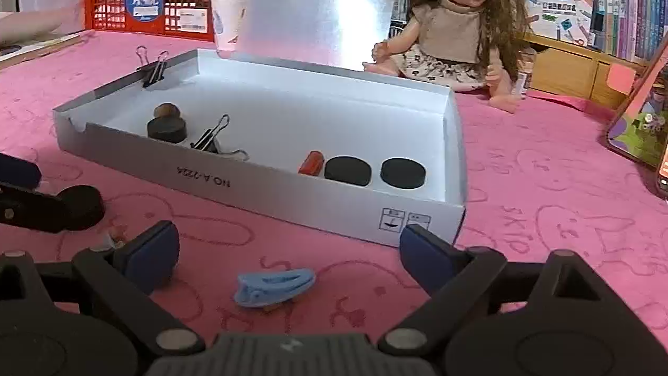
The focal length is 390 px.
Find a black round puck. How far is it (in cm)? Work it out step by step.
Pixel: (401, 173)
Opposite edges: (380, 169), (424, 177)
Span in the image = √((424 − 380)² + (177 − 169)²) = 45 px
True span ≈ 3.2 cm
Distance from the camera = focal length × true span ÷ span in the image = 390 × 3.2 ÷ 45 = 27.7 cm
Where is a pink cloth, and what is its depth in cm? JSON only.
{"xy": [547, 187], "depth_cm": 27.8}
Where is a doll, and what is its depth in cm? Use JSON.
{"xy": [462, 35], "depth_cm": 48.0}
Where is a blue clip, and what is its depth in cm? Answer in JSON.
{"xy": [260, 289], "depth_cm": 16.2}
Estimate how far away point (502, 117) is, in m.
0.416
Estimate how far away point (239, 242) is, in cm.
20.8
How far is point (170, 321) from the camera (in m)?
0.061
